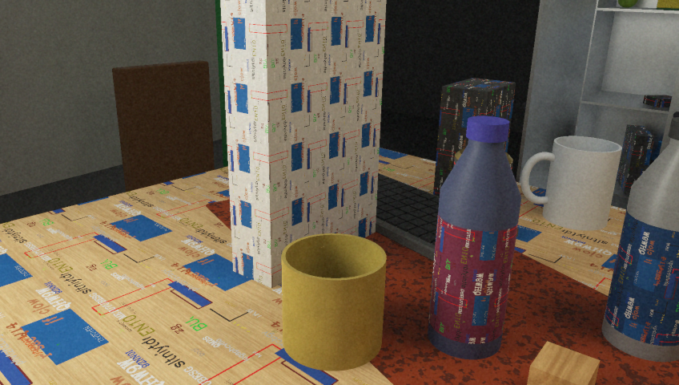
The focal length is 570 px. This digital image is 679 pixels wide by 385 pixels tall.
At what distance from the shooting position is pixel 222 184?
83.6 cm

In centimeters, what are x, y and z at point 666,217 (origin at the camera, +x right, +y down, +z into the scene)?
(24.2, 1.9, 41.9)

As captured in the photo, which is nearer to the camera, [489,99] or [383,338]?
[383,338]

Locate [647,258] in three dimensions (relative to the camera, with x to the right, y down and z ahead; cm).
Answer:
(23.7, 5.1, 43.5)

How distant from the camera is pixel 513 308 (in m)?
0.53

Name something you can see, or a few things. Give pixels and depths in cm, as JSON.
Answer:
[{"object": "mug", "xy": [576, 181], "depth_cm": 68.6}]

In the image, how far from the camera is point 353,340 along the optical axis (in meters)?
0.43

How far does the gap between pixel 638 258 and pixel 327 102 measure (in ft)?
0.99

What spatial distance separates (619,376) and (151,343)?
0.37 meters

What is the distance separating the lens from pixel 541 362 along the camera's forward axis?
0.39 m

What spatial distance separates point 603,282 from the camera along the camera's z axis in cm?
57.7

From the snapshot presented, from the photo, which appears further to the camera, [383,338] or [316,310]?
[383,338]

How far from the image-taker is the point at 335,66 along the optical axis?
549 mm

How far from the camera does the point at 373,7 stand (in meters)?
0.58

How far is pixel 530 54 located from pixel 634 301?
3.75 m

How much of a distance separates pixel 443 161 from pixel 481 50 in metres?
3.58

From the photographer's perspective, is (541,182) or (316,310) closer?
(316,310)

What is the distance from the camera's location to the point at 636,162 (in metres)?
1.91
